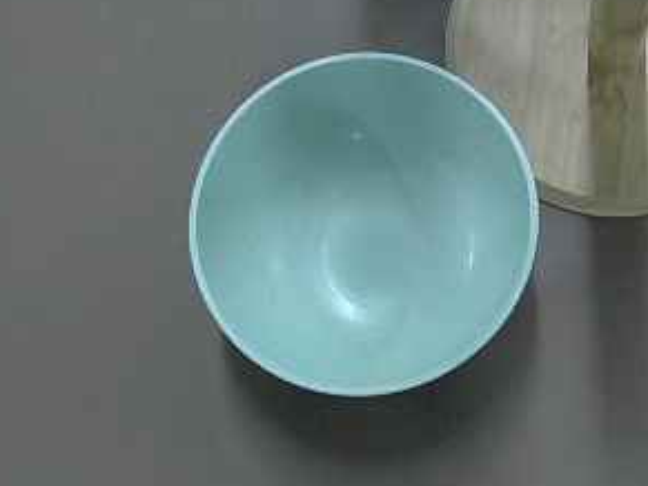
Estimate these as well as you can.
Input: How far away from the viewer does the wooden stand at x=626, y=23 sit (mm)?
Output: 392 mm.
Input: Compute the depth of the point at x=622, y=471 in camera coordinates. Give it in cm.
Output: 41.5 cm.
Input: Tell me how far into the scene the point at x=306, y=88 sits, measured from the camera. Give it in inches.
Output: 16.7 in.
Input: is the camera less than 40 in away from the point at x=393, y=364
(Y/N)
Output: Y.
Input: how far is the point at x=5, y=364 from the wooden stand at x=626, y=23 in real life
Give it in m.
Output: 0.305 m.
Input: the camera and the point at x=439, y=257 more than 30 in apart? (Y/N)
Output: N.
